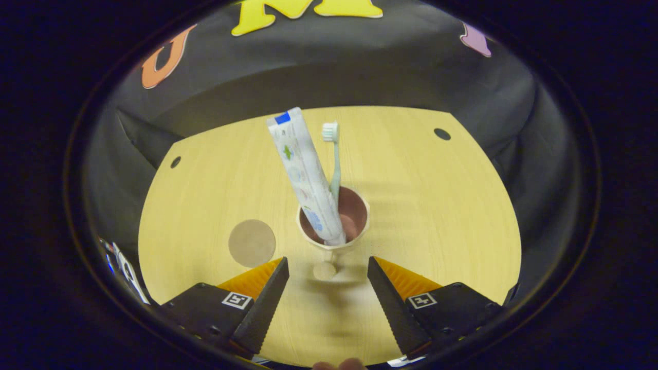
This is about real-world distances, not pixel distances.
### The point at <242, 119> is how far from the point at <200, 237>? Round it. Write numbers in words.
Forty centimetres

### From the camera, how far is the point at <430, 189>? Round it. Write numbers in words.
Twenty-eight centimetres

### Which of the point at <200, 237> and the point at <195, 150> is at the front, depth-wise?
The point at <200, 237>

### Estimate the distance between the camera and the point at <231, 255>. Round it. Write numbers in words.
Twenty-three centimetres

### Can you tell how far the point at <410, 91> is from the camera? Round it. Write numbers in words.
Thirty-five centimetres

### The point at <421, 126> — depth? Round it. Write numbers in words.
Thirty-eight centimetres

